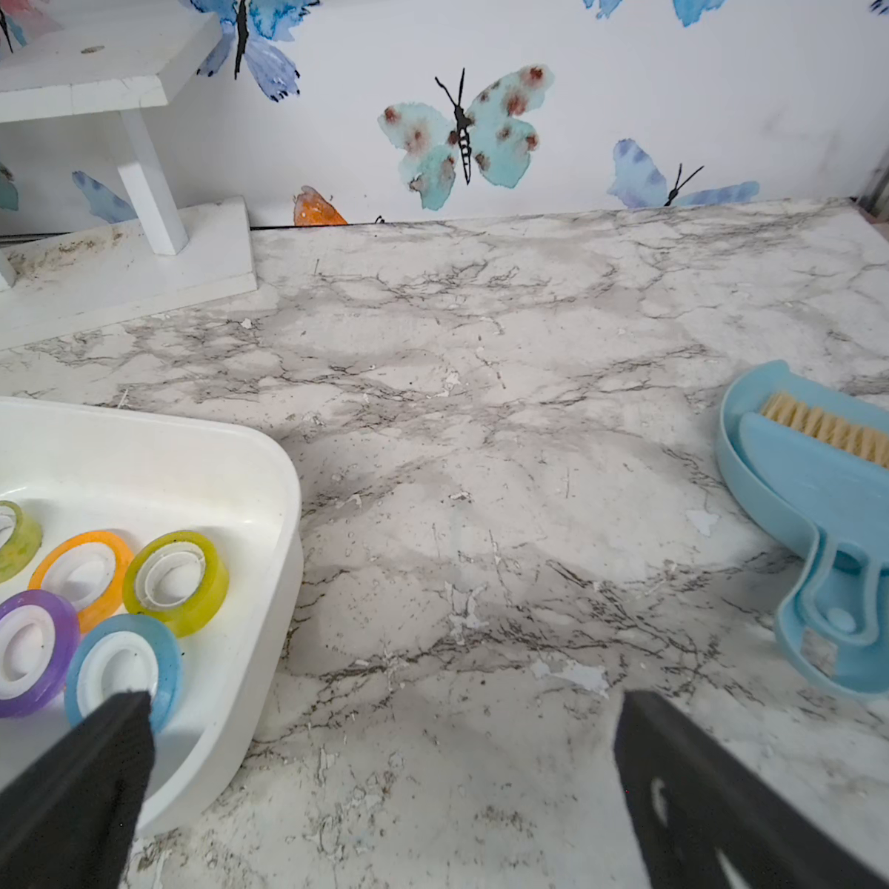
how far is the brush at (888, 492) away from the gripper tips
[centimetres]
approx 28.8 centimetres

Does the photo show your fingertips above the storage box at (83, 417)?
No.

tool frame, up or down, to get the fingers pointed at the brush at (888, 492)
It's down.

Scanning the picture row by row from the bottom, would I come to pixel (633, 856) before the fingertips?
Yes.

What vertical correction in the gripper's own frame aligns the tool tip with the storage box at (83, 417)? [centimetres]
It's 2.1 centimetres down.

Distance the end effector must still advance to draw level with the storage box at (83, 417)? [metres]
I'd say 0.181 metres.

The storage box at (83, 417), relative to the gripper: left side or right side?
Left, no doubt.

